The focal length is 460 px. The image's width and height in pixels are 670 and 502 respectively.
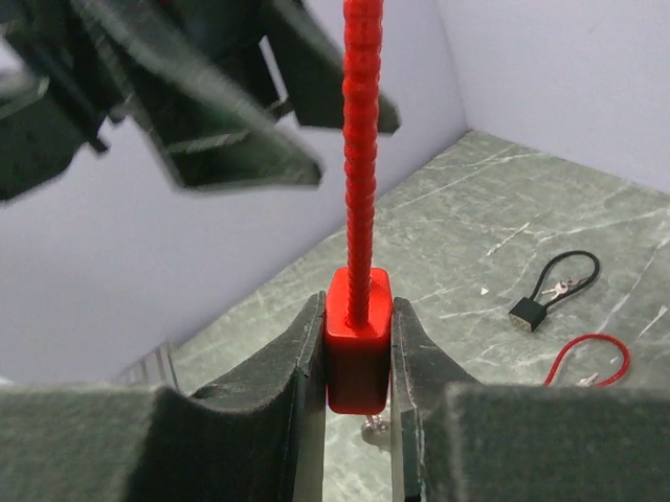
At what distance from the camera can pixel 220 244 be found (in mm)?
796

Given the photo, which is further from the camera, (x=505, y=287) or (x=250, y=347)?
(x=250, y=347)

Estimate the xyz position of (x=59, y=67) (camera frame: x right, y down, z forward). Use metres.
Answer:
(-0.157, -0.105, 0.274)

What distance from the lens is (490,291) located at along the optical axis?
58.8 cm

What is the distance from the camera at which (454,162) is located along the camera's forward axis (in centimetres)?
83.0

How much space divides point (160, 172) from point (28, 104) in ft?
1.465

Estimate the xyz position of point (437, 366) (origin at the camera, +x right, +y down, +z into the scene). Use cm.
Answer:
(2.0, 2.2, 8.5)

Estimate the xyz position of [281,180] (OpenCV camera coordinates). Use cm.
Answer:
(-2.3, -3.0, 19.9)

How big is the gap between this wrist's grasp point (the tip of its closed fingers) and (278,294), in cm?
65.3

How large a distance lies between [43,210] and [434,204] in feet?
1.913

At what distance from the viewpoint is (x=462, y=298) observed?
23.74 inches

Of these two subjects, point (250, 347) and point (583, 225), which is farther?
point (250, 347)

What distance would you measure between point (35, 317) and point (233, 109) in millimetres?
688

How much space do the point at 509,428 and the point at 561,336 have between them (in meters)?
0.537

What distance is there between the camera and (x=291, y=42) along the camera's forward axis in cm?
23.1

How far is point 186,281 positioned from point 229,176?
620 millimetres

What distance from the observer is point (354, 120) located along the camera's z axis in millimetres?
78

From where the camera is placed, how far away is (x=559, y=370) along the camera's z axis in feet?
1.546

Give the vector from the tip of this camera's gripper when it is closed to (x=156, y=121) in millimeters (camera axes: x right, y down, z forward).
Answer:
(-88, -75, 59)

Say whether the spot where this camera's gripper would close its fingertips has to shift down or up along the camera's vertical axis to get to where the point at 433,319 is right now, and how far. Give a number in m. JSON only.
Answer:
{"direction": "down", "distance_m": 0.074}

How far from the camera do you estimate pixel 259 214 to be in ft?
2.629

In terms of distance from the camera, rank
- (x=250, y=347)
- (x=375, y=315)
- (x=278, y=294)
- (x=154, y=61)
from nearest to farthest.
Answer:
(x=375, y=315), (x=154, y=61), (x=250, y=347), (x=278, y=294)

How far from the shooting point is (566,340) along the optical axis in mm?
492

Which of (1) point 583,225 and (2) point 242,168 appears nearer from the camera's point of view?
(2) point 242,168

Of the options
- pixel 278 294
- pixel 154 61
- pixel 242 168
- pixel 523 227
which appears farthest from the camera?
pixel 278 294

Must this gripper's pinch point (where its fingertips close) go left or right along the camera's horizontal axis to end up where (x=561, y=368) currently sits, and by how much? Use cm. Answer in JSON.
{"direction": "right", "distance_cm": 23.8}

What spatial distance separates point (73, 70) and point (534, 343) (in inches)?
19.51
